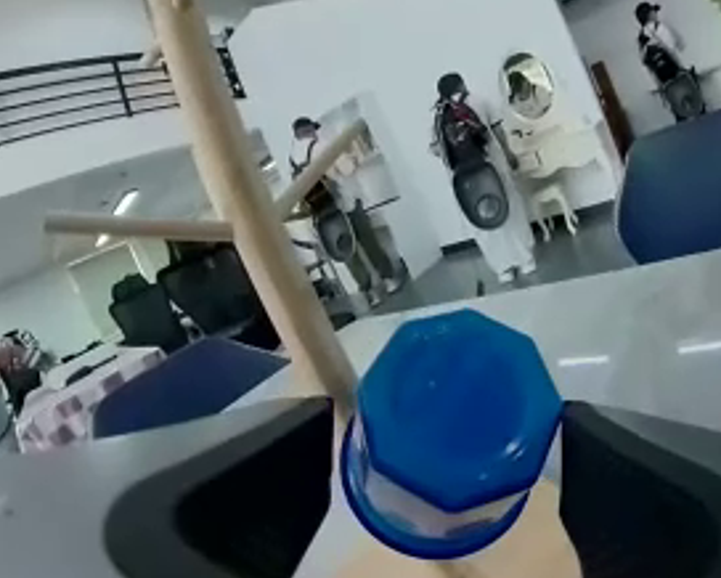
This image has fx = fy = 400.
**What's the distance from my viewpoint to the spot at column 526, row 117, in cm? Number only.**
284.5

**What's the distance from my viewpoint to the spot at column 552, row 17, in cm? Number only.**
234.8

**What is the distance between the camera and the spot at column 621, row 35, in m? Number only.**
3.466

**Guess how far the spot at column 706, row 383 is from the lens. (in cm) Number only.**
21.5

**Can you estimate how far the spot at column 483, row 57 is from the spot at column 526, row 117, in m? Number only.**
0.635

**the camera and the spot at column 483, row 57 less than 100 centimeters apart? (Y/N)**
N

